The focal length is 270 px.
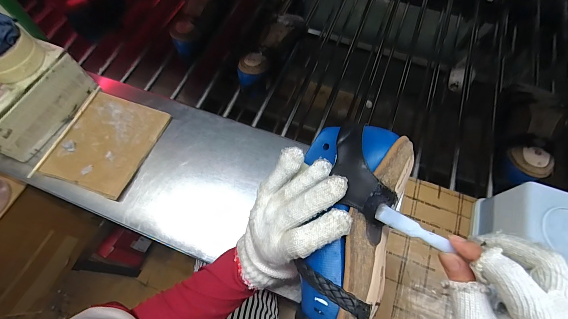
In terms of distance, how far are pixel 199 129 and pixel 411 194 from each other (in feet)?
1.234

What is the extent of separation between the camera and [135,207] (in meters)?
0.435

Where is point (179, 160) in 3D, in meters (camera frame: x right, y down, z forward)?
(-0.180, 0.002, 0.465)

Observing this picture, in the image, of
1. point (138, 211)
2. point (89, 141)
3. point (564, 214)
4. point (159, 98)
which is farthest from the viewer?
point (159, 98)

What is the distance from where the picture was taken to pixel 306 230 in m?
0.218

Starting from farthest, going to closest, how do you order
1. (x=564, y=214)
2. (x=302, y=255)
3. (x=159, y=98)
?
(x=159, y=98) > (x=564, y=214) > (x=302, y=255)

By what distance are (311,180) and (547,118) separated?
1.626 ft

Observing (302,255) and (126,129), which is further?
(126,129)

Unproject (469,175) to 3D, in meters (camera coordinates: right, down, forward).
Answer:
(0.536, 0.047, 0.791)

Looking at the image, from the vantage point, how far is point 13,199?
541mm

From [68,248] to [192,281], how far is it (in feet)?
2.009

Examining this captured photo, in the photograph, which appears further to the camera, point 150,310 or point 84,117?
point 84,117

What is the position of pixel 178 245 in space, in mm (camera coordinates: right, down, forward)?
(-159, 129, 407)

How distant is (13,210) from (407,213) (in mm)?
735

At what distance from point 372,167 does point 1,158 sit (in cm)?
68.2

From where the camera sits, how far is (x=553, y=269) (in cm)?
18.6

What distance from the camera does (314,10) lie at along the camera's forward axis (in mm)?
1106

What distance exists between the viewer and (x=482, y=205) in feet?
1.311

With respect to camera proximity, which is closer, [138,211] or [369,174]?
[369,174]

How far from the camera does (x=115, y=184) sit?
0.443 meters

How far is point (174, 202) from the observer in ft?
1.425

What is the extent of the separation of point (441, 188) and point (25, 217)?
0.809 m

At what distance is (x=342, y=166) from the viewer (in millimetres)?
236
